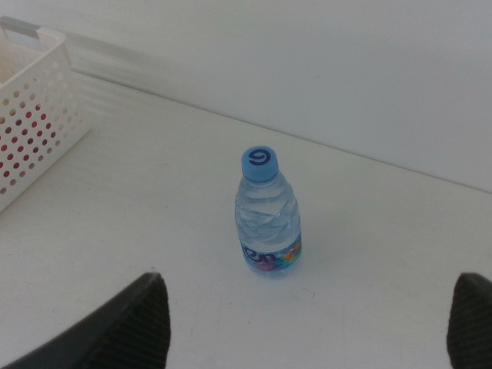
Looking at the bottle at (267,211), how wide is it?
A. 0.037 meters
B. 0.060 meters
B.
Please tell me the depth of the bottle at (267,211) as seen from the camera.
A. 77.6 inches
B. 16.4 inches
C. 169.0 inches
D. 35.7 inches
B.
